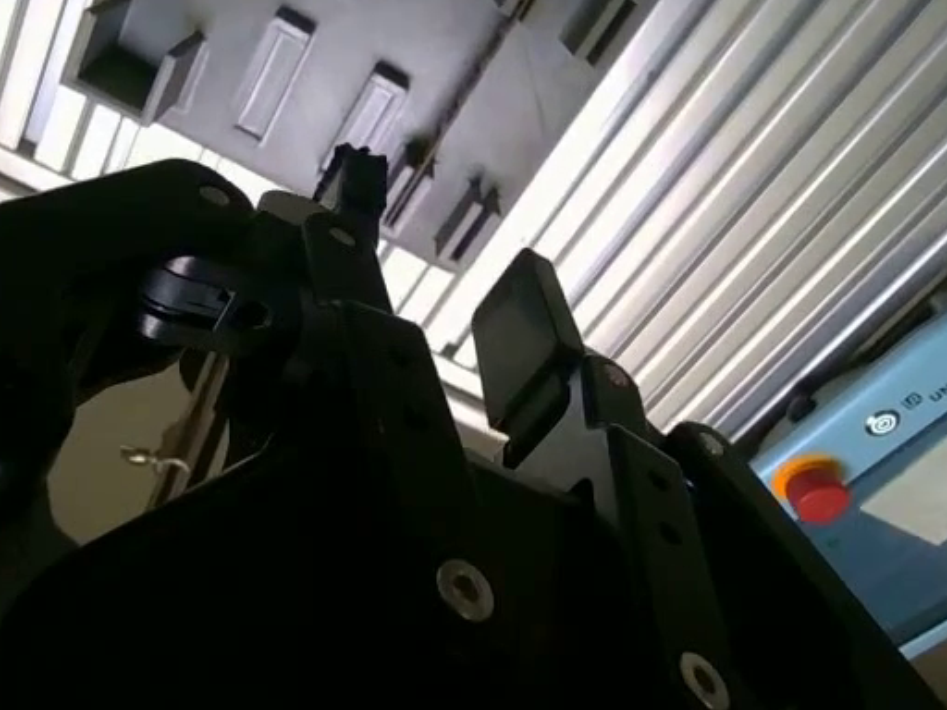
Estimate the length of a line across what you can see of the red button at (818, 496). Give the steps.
True size ≈ 3.0 cm
Edges: (803, 470), (833, 521)
Apparent size = √((833 - 803)² + (521 - 470)²) = 59 px
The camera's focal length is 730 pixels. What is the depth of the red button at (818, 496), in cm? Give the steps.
Depth = focal length × true size / apparent size = 730 × 3.0 / 59 = 37.1 cm
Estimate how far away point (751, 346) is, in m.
0.399
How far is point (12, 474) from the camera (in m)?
0.062
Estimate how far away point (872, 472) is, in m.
0.393
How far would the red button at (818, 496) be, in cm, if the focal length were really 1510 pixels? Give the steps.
Depth = focal length × true size / apparent size = 1510 × 3.0 / 59 = 76.8 cm
